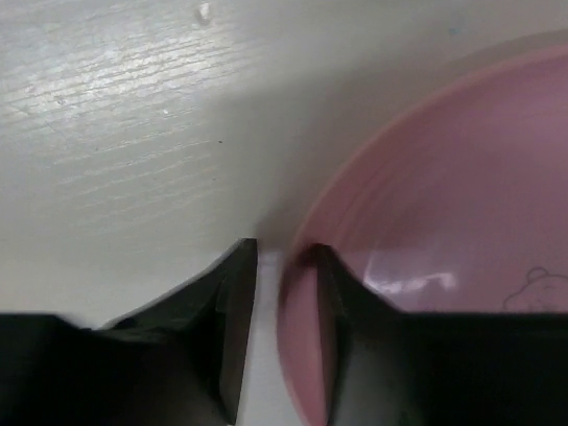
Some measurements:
| closer one (the spot at (113, 47), the spot at (279, 421)) | The spot at (113, 47) |
| sensor-to-spot at (435, 13) distance | 12.6 cm |
| nearest to cam (the spot at (519, 290)|the spot at (195, 374)) | The spot at (195, 374) |
| the spot at (459, 46) distance from viewpoint | 13.0 cm |
| Euclidean distance the spot at (435, 13) to the spot at (457, 190) | 6.0 cm |
